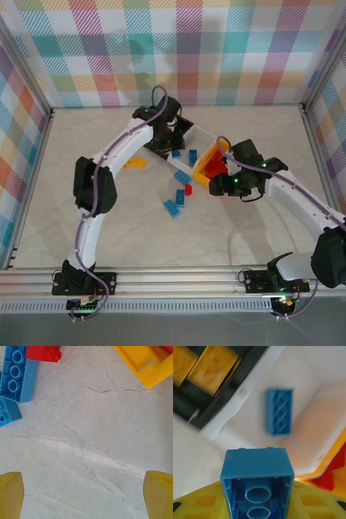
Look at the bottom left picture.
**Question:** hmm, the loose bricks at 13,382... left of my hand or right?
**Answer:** Hmm, left.

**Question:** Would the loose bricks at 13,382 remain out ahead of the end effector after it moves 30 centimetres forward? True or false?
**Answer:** false

